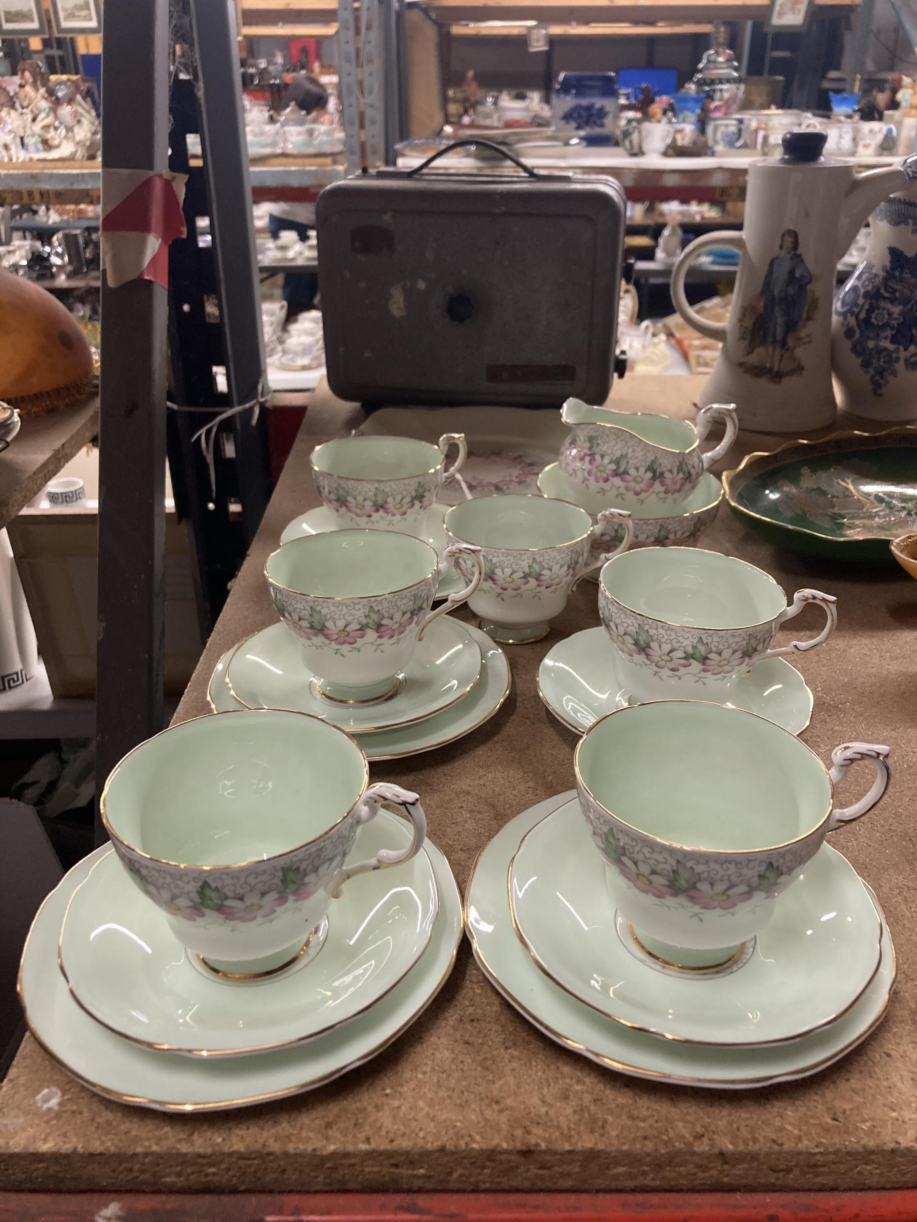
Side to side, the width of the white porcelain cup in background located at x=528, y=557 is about 0.091 m.
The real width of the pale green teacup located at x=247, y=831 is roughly 0.098 m.
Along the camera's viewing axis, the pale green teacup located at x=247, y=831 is 0.496 m out.
